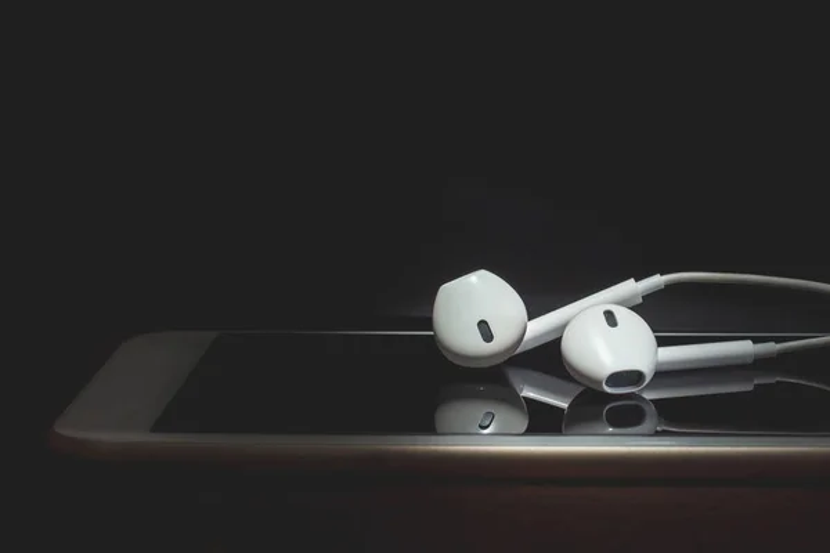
Q: If I'm looking through this camera, how far away is the earbud stem @ (573, 310)? (Unit: inches) Number only.
A: 10.6
Q: Estimate how far from the lens the earphone @ (639, 357) is. (Unit: inches) Number only.
A: 10.1
Q: Find the distance between the white earbud @ (502, 317) and the camera. (Unit: inches) Number only.
A: 10.2
Q: please estimate depth for pixel (649, 174)
(Unit: inches) Number only.
A: 11.0
Q: If you stretched a string from pixel (646, 147) straight to the earbud stem @ (573, 310), how long would it be? (Unit: inches) Number only.
A: 1.4
Q: Judge whether pixel (667, 71) lies more than 17 inches away from the camera.
A: No.
Q: How far off is pixel (464, 35) from whoever took this picture? (Unit: inches) Number only.
A: 10.7
Q: What's the camera depth reading for pixel (646, 147)? (Unit: inches) Number only.
A: 11.0
